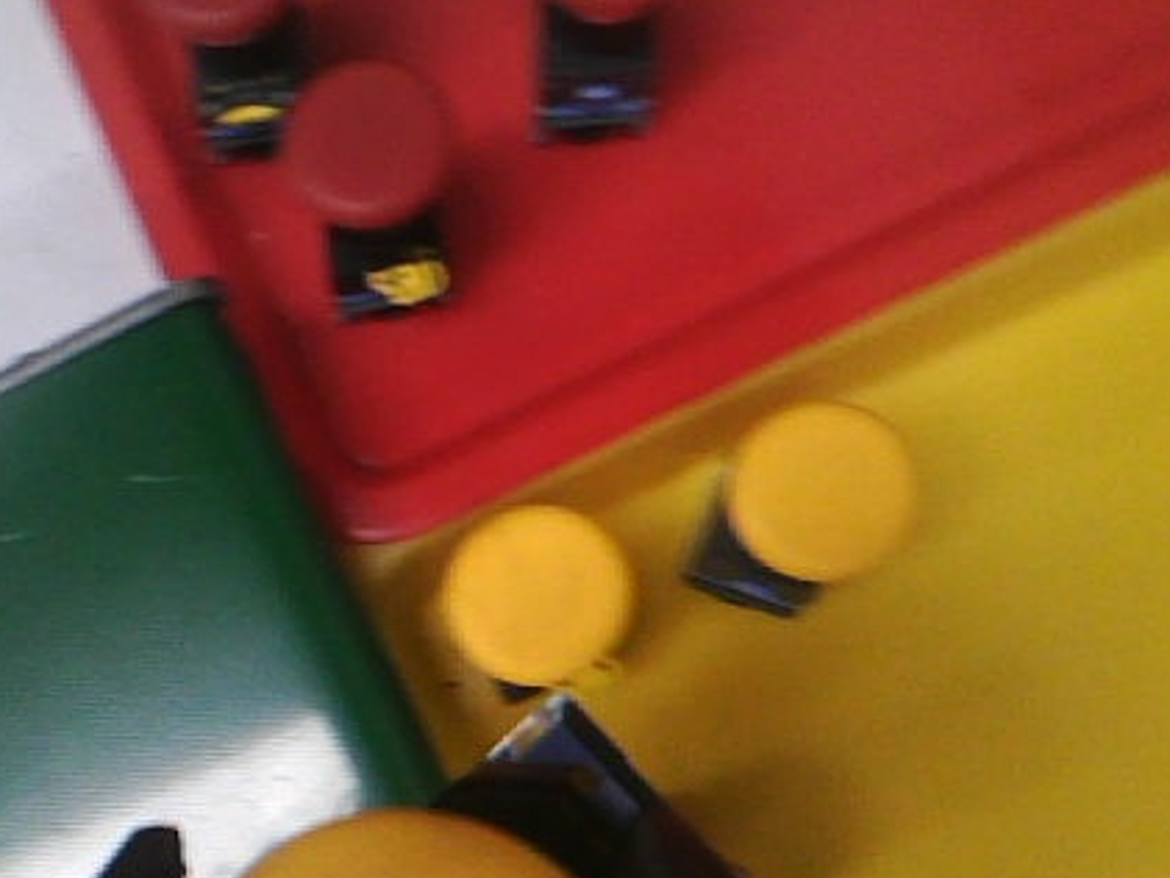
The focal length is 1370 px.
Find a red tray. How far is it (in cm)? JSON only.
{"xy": [901, 93], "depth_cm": 36.7}
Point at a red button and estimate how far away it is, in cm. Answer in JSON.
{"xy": [365, 148], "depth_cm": 29.5}
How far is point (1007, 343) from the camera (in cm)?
35.7
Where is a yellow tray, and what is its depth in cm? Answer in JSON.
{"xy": [1001, 773], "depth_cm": 34.2}
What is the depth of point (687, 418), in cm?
33.5
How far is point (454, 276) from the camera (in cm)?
36.6
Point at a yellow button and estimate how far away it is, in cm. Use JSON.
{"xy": [824, 495], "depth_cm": 27.8}
